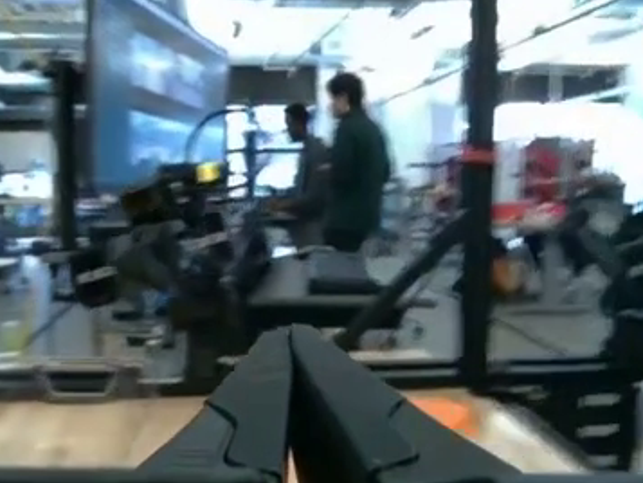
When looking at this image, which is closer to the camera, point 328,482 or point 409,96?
point 328,482

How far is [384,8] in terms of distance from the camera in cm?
492.0

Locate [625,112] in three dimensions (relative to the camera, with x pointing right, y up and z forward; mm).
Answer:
(2364, 1011, 4970)

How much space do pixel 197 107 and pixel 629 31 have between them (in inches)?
181.06

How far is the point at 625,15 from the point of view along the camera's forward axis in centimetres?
489.7

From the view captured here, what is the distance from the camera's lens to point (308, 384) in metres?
0.083

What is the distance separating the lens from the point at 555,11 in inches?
191.54

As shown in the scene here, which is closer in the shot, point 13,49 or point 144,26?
point 144,26

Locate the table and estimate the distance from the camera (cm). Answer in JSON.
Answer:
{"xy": [63, 435], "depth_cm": 58.3}

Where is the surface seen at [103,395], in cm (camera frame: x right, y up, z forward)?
(-27.1, -19.2, 69.1)

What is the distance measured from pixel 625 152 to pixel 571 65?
0.806m

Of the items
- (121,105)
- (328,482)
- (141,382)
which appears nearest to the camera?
(328,482)

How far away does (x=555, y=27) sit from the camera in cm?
489.5

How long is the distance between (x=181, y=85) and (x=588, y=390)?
3.309 feet

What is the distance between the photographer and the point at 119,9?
105.2 centimetres

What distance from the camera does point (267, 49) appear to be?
16.008 feet

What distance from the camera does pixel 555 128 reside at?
16.633 feet

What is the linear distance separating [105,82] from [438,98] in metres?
4.009
